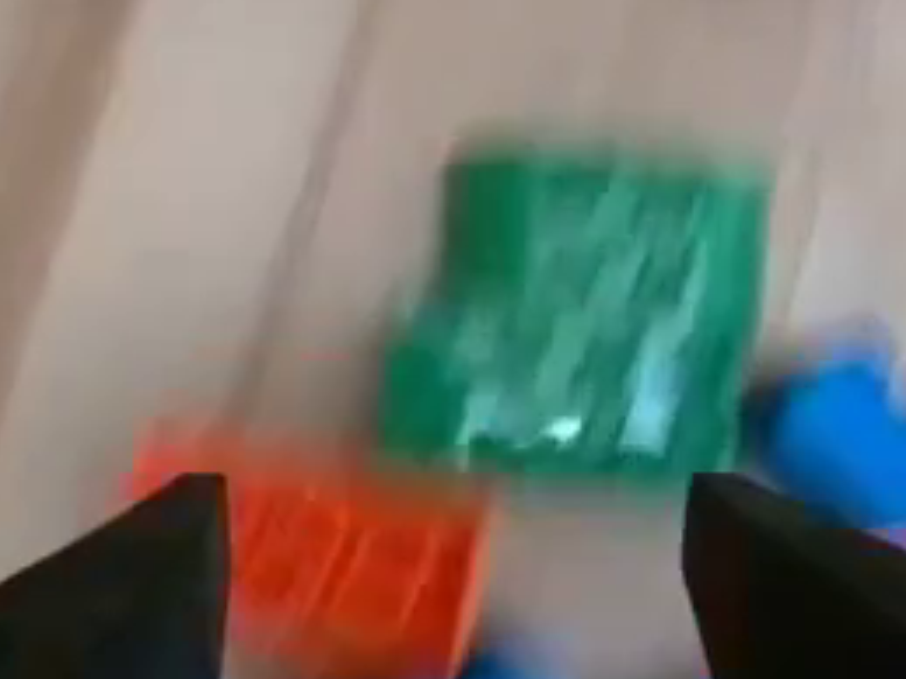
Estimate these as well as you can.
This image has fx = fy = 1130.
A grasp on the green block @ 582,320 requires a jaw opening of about 60 mm.
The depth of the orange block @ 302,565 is 189 mm.
